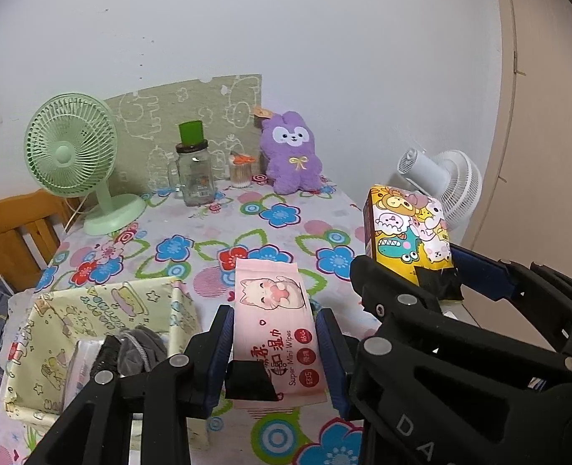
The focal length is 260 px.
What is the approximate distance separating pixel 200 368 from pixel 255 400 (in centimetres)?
3.2

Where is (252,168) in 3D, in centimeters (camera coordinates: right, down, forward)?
(-9.2, -17.7, 69.1)

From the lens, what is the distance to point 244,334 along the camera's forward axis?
0.11m

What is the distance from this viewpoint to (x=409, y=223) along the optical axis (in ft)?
0.43

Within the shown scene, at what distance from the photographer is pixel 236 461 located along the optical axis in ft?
0.53

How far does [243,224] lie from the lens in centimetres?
49.3

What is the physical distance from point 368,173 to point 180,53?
26.39 inches

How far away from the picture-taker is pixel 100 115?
0.33 metres

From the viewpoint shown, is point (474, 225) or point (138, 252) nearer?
point (138, 252)

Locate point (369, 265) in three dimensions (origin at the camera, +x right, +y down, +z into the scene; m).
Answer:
(0.037, 0.014, 0.109)

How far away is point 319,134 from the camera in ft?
2.30

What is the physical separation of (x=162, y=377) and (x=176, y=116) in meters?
0.65

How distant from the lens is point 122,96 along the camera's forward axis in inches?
18.82

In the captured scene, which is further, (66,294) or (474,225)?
(474,225)

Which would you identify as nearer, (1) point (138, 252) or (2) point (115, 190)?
(1) point (138, 252)

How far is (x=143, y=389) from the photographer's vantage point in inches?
2.25

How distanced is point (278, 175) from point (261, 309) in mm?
502
